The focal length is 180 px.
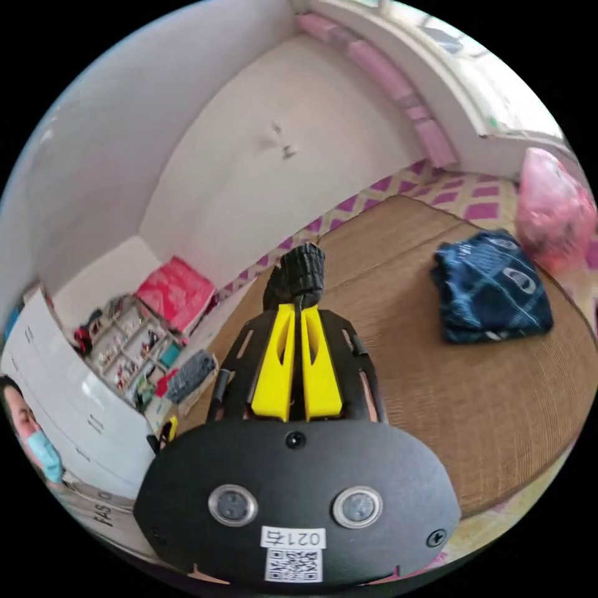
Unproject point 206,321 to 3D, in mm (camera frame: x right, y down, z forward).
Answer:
(-1661, 287, 2828)

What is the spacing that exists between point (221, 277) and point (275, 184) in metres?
1.805

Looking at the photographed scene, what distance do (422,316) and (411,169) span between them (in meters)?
2.004

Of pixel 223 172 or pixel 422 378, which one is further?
pixel 223 172

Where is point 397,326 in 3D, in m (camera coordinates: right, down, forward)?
(0.263, 0.057, 0.446)

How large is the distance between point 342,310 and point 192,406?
3.337ft

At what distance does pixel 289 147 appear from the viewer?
152.9 centimetres

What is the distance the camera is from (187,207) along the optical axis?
86.53 inches

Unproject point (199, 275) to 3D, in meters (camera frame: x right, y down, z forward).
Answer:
(-1.928, -0.555, 3.004)

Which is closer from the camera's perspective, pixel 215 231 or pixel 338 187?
pixel 338 187

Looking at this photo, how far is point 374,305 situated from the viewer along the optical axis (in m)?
0.573

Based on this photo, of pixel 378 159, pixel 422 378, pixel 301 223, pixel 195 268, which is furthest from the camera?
pixel 195 268

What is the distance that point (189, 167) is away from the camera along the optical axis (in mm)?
1788

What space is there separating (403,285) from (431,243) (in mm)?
262

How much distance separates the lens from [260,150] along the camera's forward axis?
1.586 m

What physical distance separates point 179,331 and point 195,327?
29.6cm

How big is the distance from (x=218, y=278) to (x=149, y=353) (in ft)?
6.026

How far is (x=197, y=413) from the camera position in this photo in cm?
74.8

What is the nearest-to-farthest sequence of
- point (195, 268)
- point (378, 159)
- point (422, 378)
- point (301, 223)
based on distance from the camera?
point (422, 378) → point (378, 159) → point (301, 223) → point (195, 268)

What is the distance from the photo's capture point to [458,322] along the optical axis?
0.284 m

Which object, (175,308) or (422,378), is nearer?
(422,378)

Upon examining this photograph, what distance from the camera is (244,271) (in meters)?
2.717

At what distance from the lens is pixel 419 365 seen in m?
0.321
